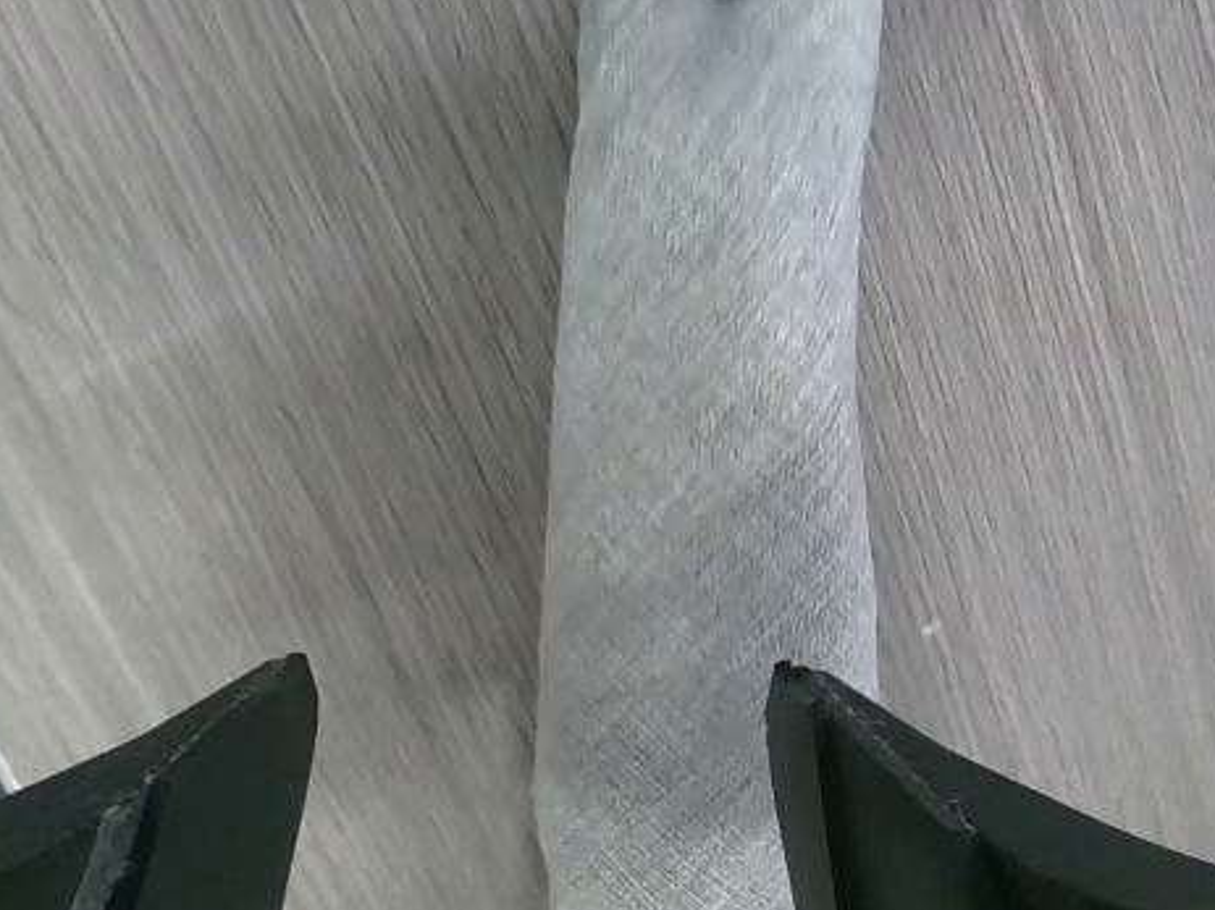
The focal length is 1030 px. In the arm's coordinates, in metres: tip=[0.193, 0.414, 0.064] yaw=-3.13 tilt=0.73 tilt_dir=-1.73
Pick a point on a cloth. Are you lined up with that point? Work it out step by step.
Cloth: at (707, 515)
Going straight down, the gripper lands at: (512, 631)
Offset right in the picture ≈ 0.029 m
Offset up in the picture ≈ 0.024 m
Picture right, in the arm's axes = (cos(yaw), sin(yaw)) = (cos(-3.13), sin(-3.13)) = (-1.000, -0.012)
Picture up, in the arm's axes = (-sin(yaw), cos(yaw)) = (0.012, -1.000)
Move = offset right × picture right + offset up × picture up = 0.029 × (-1.000, -0.012) + 0.024 × (0.012, -1.000) = (-0.029, -0.024) m
Target = tip + move = (0.193, 0.414) + (-0.029, -0.024) = (0.164, 0.390) m
Length of the move = √((-0.029)² + (-0.024)²) = 0.038 m
Lined up (within 0.02 m)? 0.038 ≥ 0.02, so no
